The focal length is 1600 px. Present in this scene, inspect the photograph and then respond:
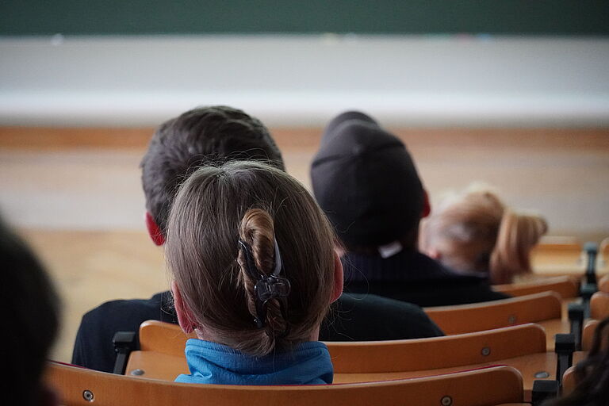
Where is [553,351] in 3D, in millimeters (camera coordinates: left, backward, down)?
(-506, -3254, 303)

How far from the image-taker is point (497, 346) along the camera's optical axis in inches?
119

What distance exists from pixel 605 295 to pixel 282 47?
8.69 metres

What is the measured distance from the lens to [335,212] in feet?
13.8

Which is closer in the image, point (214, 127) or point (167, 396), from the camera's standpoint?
point (167, 396)

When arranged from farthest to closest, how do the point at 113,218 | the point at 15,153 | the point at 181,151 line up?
the point at 15,153
the point at 113,218
the point at 181,151

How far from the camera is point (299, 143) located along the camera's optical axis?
461 inches

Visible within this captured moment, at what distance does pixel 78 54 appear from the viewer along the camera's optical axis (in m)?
12.3

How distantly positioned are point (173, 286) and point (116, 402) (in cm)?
20

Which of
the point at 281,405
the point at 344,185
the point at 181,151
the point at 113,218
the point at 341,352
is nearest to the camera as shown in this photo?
the point at 281,405

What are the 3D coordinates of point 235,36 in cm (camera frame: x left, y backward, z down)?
(52, -1210, -126)

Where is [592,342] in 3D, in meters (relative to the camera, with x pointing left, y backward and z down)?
(-0.38, -2.13, 0.19)

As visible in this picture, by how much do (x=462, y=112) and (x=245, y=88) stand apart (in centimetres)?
170

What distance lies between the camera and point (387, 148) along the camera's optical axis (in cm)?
433

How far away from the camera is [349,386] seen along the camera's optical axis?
222 centimetres

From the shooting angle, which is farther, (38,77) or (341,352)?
(38,77)

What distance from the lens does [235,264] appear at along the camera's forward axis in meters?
2.24

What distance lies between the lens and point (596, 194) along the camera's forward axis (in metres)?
9.91

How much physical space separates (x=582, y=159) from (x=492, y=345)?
326 inches

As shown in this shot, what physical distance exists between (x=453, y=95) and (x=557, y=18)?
3.43ft

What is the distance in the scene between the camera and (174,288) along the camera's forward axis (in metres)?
2.44

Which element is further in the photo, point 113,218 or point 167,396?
point 113,218

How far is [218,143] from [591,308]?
0.97m
